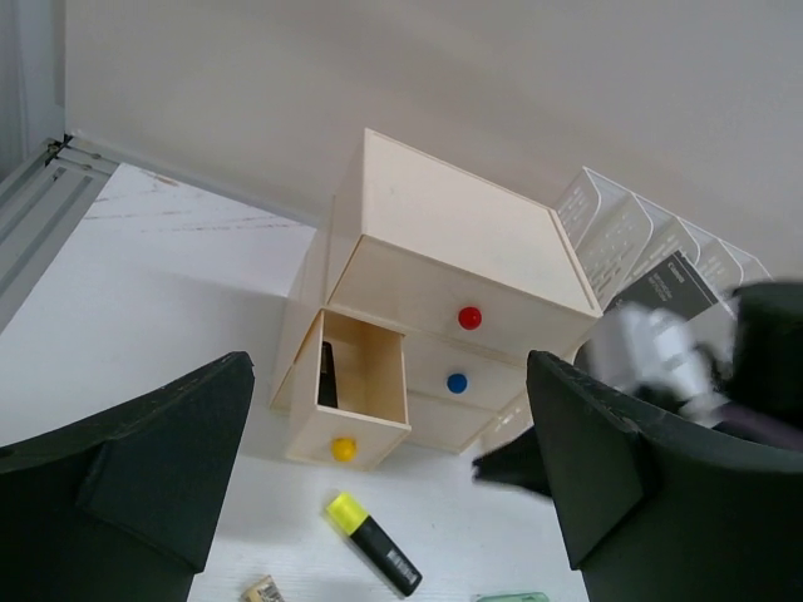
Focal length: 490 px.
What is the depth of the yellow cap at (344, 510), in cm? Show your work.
Real span: about 3.2 cm
Opposite edges: (334, 500), (359, 525)
Span in the image = sqrt((359 - 334)^2 + (525 - 500)^2) = 35 px
Distance from the camera = focal length * real span / span in the image = 490 * 3.2 / 35 = 44.8 cm
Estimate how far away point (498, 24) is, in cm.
57.7
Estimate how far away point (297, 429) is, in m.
0.358
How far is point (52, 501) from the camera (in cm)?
6.6
